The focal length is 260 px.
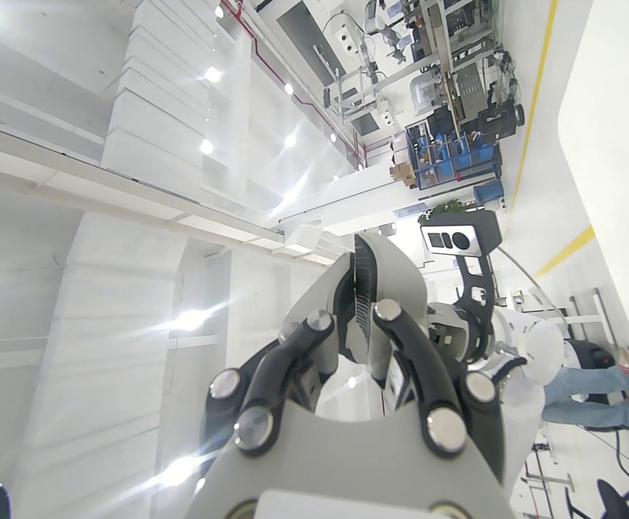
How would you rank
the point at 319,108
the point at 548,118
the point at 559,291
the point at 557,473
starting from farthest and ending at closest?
the point at 319,108 → the point at 557,473 → the point at 559,291 → the point at 548,118

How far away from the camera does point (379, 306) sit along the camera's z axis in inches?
3.48

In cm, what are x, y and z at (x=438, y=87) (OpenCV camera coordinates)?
(187.6, -258.5, 343.7)

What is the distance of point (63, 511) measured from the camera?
3.64 metres

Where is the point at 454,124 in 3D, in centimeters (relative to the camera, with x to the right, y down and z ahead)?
(209.0, -200.2, 338.0)

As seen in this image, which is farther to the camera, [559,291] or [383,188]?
[383,188]

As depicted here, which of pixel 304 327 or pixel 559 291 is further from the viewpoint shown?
pixel 559 291

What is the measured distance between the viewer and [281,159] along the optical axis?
636.2 centimetres

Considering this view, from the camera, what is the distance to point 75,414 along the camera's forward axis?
3779mm

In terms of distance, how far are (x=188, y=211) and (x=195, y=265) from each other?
105.7cm

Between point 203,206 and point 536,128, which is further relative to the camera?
point 203,206

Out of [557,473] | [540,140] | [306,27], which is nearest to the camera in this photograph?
[540,140]

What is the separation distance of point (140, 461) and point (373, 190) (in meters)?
6.03

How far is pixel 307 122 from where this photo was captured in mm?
6808

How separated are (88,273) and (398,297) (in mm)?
4942

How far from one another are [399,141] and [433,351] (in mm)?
5611

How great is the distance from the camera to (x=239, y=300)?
5233mm

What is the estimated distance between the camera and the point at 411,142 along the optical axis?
470.5 cm

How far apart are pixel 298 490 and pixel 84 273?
4.95 m

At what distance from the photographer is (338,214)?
20.305 ft

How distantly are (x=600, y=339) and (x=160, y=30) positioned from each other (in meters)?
6.93

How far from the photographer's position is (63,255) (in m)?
3.94

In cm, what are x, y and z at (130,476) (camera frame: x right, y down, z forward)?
(-242.7, 293.2, 406.4)
